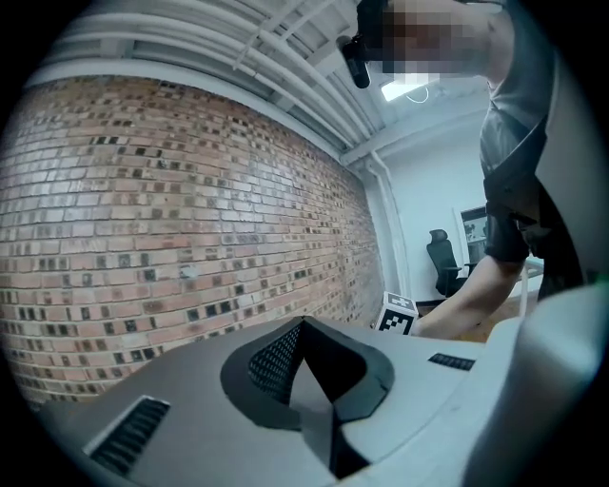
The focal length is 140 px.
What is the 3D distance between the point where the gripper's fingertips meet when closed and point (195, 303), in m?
0.63

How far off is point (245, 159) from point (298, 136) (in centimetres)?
77.9

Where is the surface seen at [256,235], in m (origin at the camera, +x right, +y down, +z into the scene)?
(-0.259, -0.029, 0.762)

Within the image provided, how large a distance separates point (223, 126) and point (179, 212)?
2.098 feet

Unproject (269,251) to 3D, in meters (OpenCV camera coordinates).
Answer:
(-0.194, 0.062, 0.803)

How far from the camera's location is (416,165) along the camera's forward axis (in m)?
1.76

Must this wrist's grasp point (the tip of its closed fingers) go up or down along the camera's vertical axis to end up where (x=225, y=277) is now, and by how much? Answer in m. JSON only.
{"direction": "down", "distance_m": 0.115}

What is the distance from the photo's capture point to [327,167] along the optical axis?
5.053ft

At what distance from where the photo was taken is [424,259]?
1768mm

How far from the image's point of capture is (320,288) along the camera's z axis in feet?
3.43

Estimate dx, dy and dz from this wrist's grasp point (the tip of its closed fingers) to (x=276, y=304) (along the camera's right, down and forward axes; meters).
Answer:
(-0.162, 0.308, 0.651)

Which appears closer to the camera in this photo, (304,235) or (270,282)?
(270,282)

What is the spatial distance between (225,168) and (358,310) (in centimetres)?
171.1

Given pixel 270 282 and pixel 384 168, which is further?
pixel 384 168

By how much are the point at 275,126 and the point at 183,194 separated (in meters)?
0.99

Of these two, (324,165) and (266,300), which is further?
(324,165)

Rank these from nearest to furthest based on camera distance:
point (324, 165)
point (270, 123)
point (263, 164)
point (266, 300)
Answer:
point (266, 300) → point (263, 164) → point (270, 123) → point (324, 165)

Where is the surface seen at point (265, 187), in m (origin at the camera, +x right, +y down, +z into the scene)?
(-0.240, -0.336, 0.865)

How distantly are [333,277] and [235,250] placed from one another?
2.742ft

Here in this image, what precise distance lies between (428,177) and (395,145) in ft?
2.43

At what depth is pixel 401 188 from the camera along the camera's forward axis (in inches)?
76.34

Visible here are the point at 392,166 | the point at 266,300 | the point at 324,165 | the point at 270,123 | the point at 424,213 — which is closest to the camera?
the point at 266,300

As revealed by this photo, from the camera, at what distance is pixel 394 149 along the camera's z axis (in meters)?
1.59

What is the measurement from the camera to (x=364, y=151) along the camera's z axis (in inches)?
65.69

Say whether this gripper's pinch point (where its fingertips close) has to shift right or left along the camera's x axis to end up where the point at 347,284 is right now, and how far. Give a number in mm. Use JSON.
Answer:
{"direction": "right", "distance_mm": 424}

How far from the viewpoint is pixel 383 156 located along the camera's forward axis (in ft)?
5.61

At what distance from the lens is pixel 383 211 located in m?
2.24
